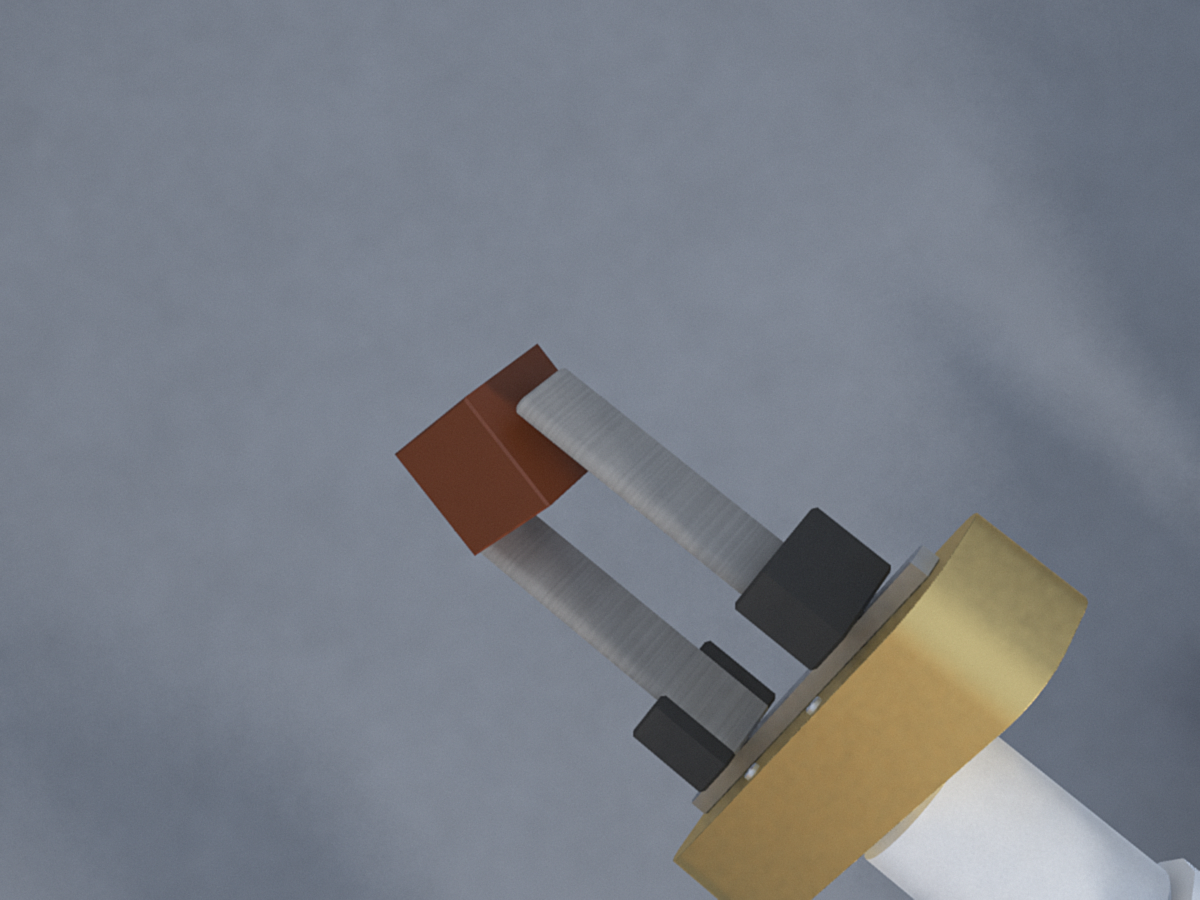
> Distance from the cube located at column 491, row 457 to the spot at column 556, row 358?
~413 mm
> From the camera's point of view, how much farther is the spot at column 50, row 870 than the cube located at column 491, row 457?
~359 mm
> From where this photo was taken, how far away is the spot at column 556, row 358?
~787 mm
> What's the distance to the spot at column 637, row 673 from the camera position?
~397 mm
> Estimate the distance between the camera and the spot at column 753, row 237.
~800 mm
> Find the distance between the spot at column 975, row 671 and the camera.
~321 mm
> Distance of the spot at column 933, row 760 from the lens?
~338 mm
